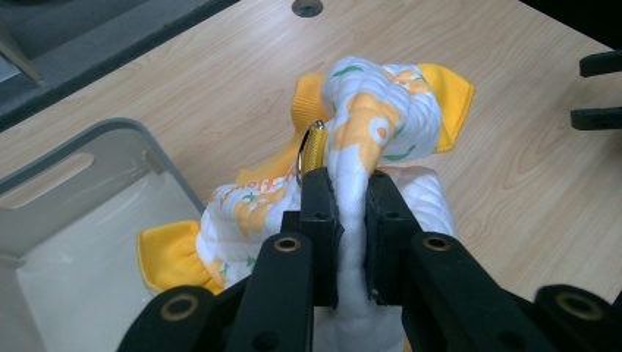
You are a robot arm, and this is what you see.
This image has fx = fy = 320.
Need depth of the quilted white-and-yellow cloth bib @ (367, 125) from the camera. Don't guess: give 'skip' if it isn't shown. Close to 10.7 cm.
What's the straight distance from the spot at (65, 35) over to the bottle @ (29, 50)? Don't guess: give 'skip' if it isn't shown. skip
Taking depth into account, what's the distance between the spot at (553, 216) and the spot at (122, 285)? The distance is about 44.5 cm.
